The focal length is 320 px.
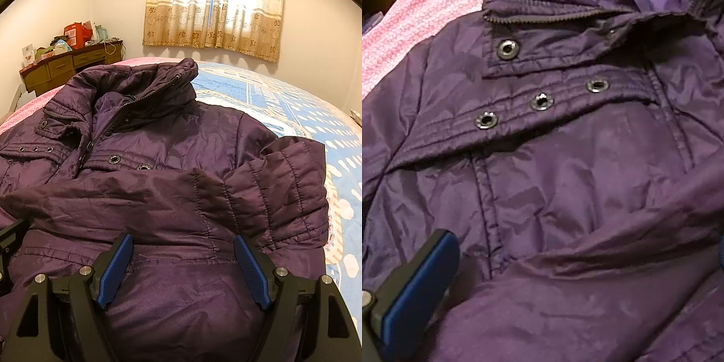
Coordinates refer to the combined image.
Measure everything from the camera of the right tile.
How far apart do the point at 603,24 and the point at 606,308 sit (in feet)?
0.47

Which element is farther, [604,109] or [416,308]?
[604,109]

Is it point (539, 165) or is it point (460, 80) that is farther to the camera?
point (460, 80)

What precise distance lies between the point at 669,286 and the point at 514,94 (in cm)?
11.7

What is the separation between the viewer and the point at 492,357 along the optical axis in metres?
0.09

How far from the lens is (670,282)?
9.2 cm

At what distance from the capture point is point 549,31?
0.16 metres

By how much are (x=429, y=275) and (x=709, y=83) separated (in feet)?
0.44

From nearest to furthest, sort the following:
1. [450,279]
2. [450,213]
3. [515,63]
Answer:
[450,279]
[450,213]
[515,63]

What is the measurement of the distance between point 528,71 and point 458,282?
111 millimetres

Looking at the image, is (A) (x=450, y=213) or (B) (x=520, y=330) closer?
(B) (x=520, y=330)

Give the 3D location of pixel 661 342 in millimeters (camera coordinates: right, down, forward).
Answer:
(34, 52, 84)

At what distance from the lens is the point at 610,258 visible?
9.7cm

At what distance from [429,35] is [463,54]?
0.15 metres

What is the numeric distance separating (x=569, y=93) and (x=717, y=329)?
0.395 ft

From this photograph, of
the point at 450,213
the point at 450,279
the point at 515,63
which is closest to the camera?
the point at 450,279

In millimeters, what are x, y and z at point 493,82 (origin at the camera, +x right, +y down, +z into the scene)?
(-28, -54, 167)

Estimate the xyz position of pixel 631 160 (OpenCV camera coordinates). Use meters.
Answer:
(0.034, -0.008, 0.117)

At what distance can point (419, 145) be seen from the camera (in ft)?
0.50

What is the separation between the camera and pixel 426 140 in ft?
0.51

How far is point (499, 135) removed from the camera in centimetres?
14.7

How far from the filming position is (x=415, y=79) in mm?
190

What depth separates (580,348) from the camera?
84mm
